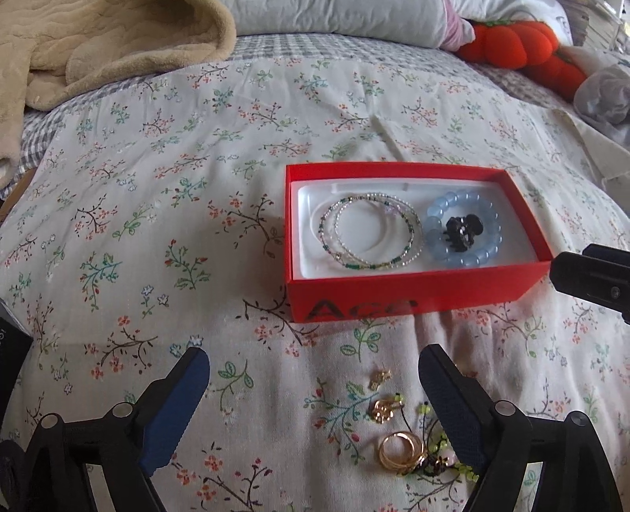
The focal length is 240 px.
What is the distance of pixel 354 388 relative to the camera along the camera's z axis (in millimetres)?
165

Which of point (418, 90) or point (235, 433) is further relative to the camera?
point (418, 90)

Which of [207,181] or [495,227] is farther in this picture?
[207,181]

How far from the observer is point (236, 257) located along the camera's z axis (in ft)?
0.687

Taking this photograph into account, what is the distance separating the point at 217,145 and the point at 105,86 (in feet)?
1.235

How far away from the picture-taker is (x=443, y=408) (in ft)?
0.279

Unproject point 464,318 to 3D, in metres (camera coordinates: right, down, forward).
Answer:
(0.107, 0.039, 0.188)

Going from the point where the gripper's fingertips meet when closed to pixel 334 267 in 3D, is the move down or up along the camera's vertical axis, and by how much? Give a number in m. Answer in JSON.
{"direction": "up", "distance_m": 0.034}

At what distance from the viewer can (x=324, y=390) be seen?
0.164 metres

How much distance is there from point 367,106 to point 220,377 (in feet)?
1.230

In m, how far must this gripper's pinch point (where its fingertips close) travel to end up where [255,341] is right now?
0.060

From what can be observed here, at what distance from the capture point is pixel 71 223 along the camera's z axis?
0.220 m

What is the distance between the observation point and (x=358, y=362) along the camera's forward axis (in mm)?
174

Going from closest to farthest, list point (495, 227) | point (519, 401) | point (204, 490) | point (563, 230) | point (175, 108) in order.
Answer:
point (204, 490)
point (519, 401)
point (495, 227)
point (563, 230)
point (175, 108)

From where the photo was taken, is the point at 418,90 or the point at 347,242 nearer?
the point at 347,242

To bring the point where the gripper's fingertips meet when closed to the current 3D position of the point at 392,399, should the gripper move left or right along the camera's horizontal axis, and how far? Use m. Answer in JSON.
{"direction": "right", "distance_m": 0.048}

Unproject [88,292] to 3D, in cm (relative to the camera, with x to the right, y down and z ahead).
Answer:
(-18.6, 2.2, 18.3)

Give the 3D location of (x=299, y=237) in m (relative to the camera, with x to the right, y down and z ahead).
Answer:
(-0.010, -0.017, 0.177)

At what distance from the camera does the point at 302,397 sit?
0.161 metres

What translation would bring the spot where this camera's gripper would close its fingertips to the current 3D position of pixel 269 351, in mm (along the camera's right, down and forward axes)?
(-28, 19, 43)

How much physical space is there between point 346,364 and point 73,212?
1.017ft

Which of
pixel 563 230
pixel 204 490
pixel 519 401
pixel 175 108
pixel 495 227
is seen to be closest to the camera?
pixel 204 490

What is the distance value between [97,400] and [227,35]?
0.506m

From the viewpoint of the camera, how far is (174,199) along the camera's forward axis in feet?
0.791

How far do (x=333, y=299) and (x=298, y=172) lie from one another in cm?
9.3

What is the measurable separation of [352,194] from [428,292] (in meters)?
0.087

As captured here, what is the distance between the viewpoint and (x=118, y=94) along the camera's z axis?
1.114 feet
